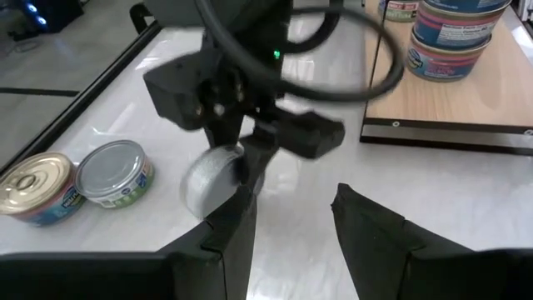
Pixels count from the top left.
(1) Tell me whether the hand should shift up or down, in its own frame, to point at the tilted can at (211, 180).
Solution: Move down.
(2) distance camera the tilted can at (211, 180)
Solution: About 22.4 centimetres from the camera.
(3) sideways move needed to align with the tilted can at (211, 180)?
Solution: Should be 5.9 centimetres left.
